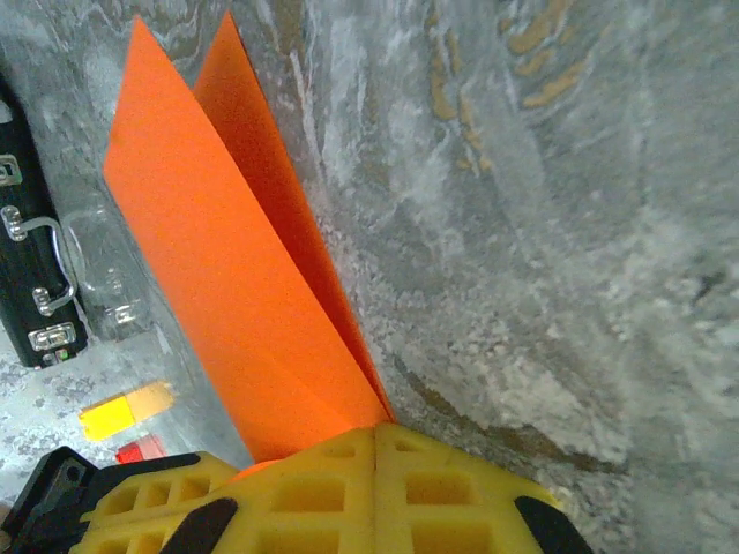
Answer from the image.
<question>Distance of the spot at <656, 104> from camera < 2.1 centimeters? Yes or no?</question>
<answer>No.</answer>
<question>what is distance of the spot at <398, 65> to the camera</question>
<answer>6.1 centimeters.</answer>
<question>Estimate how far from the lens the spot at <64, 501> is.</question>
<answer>16.5 centimeters.</answer>
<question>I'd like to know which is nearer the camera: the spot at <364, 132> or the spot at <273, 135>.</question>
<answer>The spot at <364, 132>.</answer>
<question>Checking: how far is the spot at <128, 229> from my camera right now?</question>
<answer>21.3 centimeters.</answer>
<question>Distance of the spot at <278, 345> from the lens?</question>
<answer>12.0 centimeters.</answer>
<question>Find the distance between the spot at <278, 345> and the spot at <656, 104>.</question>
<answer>10.0 centimeters.</answer>
